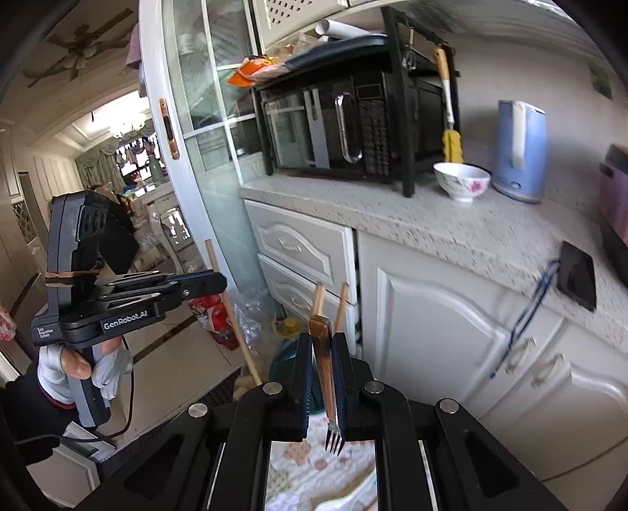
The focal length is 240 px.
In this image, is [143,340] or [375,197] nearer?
[375,197]

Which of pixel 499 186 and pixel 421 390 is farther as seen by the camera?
pixel 421 390

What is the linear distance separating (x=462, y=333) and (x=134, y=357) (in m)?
1.700

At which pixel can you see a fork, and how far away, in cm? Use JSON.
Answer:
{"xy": [323, 353], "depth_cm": 12.0}

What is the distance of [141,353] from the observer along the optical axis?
1.206m

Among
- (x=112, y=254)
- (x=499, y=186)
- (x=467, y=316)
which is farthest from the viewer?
(x=112, y=254)

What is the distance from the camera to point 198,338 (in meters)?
1.270

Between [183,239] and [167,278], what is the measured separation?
6.187 ft

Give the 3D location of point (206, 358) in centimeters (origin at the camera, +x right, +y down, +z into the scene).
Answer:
(-59.1, 42.2, 115.0)

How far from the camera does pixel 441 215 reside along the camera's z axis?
37.9cm

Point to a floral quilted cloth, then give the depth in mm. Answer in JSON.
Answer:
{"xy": [315, 468], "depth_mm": 308}

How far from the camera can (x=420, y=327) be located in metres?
0.489

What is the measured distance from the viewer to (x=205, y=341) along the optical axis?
1243 millimetres

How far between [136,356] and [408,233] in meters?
1.640

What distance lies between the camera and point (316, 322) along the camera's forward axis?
0.387ft

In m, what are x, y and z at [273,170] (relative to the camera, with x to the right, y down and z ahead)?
(-0.151, -0.382, 0.779)

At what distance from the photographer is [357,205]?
449 millimetres

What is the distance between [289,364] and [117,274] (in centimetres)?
181.4

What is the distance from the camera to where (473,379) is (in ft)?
1.407
